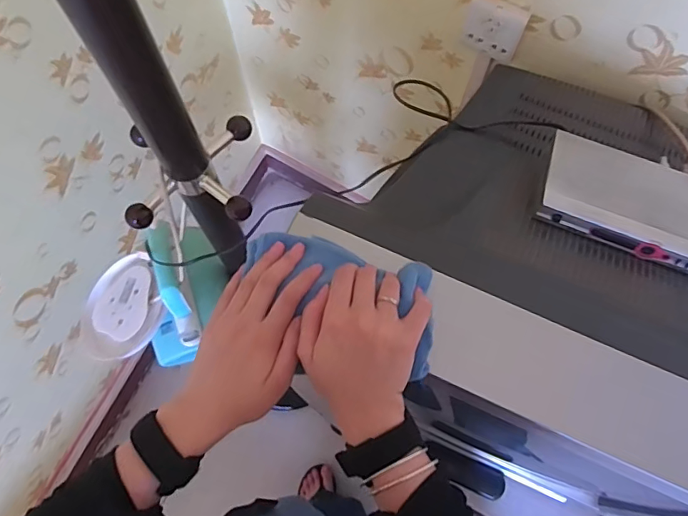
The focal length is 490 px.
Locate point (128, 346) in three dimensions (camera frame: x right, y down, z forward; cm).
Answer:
(-31.0, 12.8, 73.2)

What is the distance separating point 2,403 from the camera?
0.92 m

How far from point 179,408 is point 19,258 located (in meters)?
0.60

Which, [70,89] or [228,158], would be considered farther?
[228,158]

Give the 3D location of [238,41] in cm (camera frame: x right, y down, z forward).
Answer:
(-23.9, -49.1, 113.5)

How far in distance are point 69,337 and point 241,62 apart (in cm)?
72.0

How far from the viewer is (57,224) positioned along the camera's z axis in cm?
88.0

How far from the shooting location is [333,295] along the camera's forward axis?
38.9cm

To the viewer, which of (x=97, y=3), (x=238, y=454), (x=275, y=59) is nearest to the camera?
(x=97, y=3)

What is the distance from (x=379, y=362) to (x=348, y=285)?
6.5 cm

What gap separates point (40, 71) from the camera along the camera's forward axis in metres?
0.73

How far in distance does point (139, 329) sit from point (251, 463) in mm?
935

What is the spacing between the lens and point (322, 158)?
139.7 cm

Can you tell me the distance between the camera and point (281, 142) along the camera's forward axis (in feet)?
4.72

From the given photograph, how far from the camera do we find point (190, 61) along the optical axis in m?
1.02

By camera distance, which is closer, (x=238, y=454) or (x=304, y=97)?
(x=304, y=97)

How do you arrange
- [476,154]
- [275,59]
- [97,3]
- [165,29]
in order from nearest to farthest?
[97,3] < [476,154] < [165,29] < [275,59]

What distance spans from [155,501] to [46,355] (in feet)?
2.41

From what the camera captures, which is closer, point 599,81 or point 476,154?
point 476,154

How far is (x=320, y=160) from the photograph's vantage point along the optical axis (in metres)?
1.41

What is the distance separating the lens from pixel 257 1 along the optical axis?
1000 millimetres

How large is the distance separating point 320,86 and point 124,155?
1.415ft

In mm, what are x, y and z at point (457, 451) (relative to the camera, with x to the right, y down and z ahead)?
(190, 321, 809)
